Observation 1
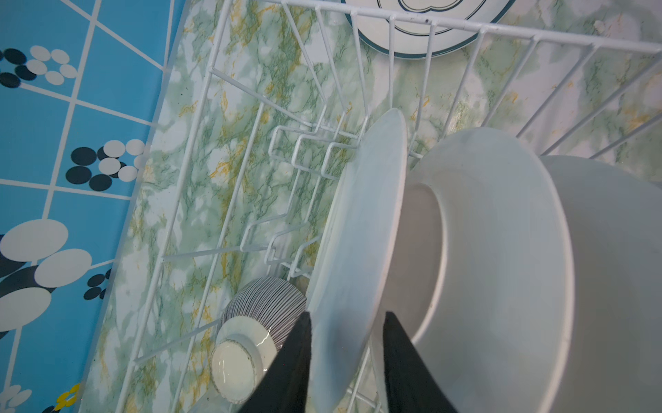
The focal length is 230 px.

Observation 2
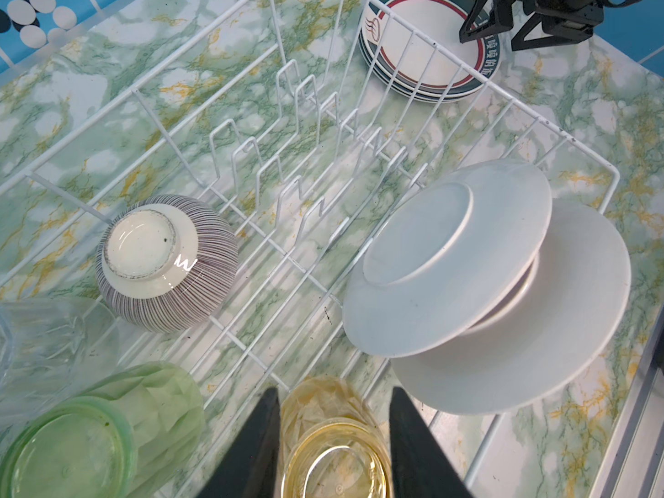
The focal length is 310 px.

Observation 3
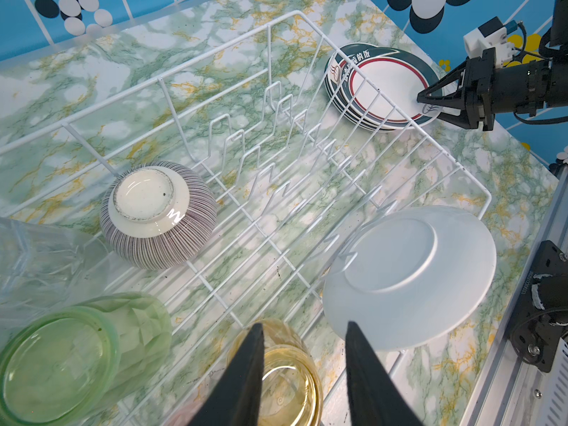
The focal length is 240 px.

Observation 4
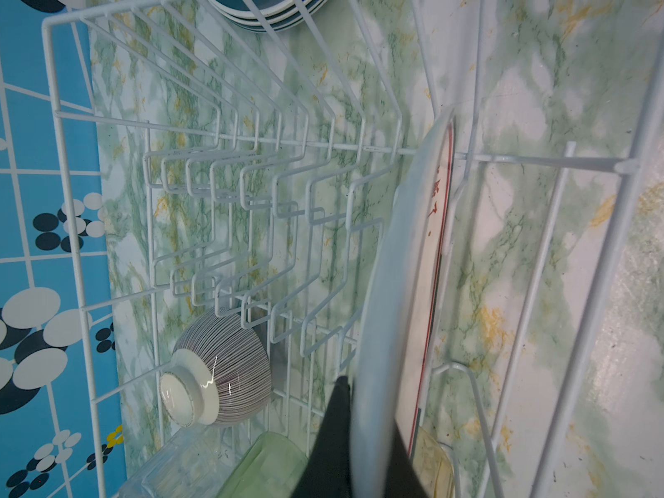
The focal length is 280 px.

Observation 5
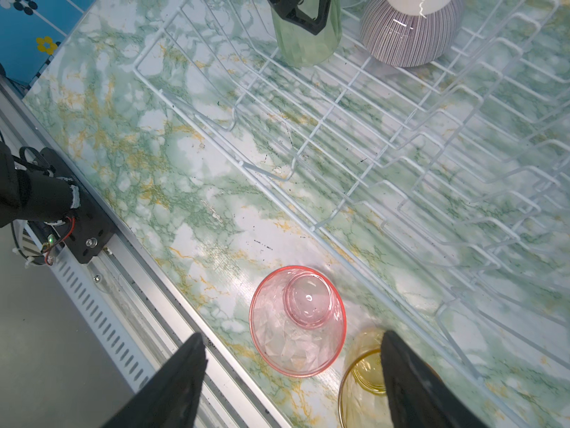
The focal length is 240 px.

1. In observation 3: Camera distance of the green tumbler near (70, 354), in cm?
Estimated at 16.7 centimetres.
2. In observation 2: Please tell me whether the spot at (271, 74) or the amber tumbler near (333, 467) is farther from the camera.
I'd go with the spot at (271, 74).
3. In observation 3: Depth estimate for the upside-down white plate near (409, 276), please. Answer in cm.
Somewhere near 20.0 centimetres.
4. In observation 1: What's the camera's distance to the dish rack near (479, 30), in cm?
It's roughly 12.7 centimetres from the lens.
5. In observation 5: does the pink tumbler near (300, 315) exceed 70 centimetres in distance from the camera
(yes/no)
no
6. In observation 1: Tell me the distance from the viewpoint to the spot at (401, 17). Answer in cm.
Depth: 13.9 centimetres.
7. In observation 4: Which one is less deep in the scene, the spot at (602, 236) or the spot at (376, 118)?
The spot at (602, 236) is nearer.
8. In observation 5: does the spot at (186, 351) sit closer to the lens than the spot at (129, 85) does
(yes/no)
yes
